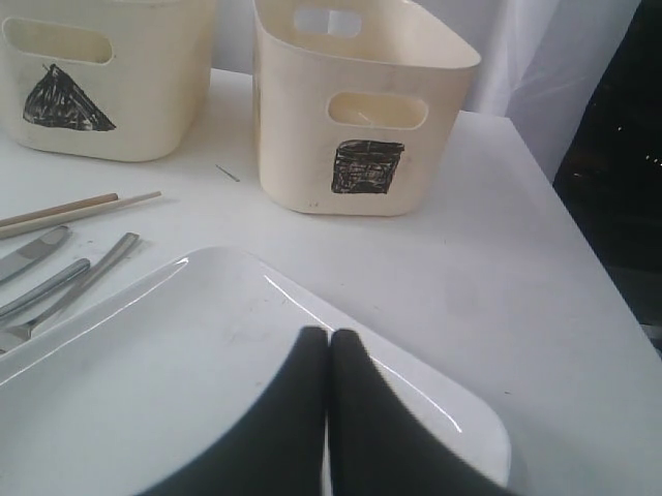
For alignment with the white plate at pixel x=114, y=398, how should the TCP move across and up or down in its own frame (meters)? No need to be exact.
0.11 meters to the left, 0.10 meters down
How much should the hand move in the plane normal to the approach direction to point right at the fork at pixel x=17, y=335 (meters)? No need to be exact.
0.17 meters to the left, 0.08 meters down
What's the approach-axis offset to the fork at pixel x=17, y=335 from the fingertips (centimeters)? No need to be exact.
15 centimeters
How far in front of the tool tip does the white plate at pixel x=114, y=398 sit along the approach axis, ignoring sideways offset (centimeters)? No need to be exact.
12 centimeters
